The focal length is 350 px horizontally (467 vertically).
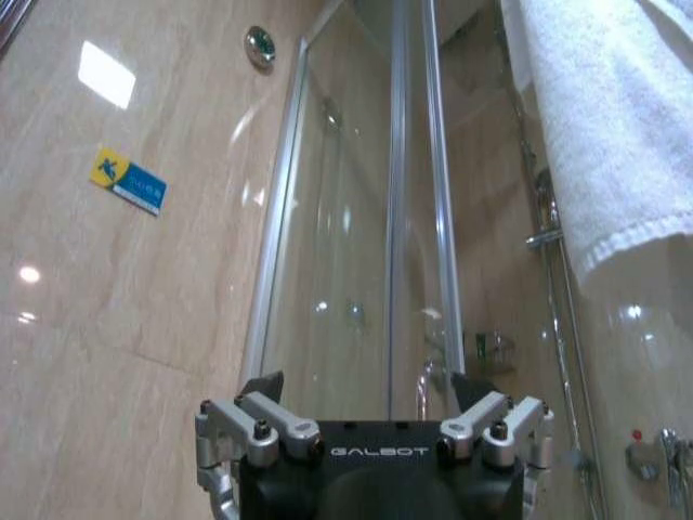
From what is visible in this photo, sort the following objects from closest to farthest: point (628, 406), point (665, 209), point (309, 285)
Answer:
point (665, 209) → point (309, 285) → point (628, 406)

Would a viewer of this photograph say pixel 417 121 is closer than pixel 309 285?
Yes

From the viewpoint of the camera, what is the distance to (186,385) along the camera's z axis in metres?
0.667

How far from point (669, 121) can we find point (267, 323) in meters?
0.682

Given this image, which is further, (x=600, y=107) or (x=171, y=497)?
(x=171, y=497)

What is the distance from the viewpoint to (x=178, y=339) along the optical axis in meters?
0.675

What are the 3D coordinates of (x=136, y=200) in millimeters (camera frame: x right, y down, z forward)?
(-409, -93, 685)

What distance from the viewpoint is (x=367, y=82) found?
0.790 metres

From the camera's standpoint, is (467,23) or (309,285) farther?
(467,23)

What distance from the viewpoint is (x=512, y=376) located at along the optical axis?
3.878ft

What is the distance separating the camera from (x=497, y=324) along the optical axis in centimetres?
126.9

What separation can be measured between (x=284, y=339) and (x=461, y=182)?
3.629ft

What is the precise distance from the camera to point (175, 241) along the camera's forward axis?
0.718m

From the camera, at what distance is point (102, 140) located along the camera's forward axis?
0.667 meters

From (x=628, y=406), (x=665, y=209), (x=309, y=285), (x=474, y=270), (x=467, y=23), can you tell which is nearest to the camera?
(x=665, y=209)

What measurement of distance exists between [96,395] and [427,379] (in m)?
0.523

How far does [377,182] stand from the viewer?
0.646 metres

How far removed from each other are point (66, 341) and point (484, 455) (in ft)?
2.168

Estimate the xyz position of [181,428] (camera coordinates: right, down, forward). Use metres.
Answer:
(-0.304, 0.224, 0.642)

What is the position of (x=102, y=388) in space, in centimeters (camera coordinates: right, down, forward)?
(-40.2, 15.2, 57.6)

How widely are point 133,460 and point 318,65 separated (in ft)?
2.845

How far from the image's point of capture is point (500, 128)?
1.460 meters

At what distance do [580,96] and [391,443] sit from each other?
14.80 inches
